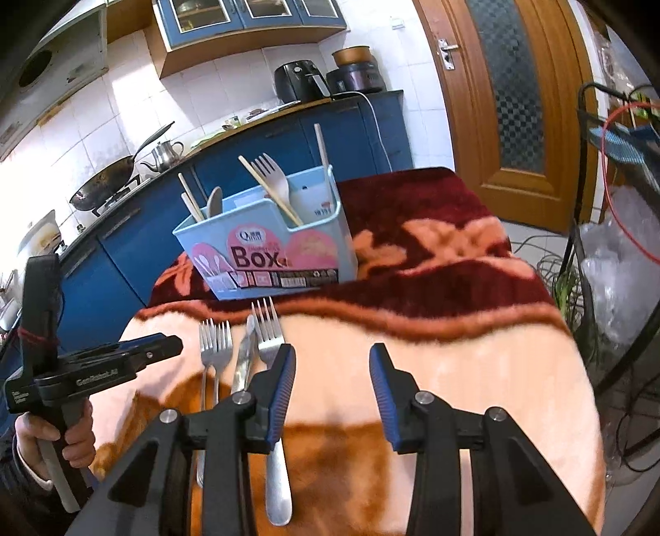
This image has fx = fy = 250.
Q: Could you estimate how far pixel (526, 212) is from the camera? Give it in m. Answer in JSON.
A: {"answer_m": 1.033}
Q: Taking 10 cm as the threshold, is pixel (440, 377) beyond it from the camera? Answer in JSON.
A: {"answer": true}
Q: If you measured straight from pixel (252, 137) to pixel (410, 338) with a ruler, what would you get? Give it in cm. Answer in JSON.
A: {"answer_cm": 87.6}
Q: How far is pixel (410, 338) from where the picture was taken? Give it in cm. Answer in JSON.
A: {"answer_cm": 18.5}
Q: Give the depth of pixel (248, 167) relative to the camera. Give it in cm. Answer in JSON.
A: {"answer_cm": 24.1}
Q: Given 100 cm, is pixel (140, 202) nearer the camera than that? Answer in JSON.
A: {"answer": true}
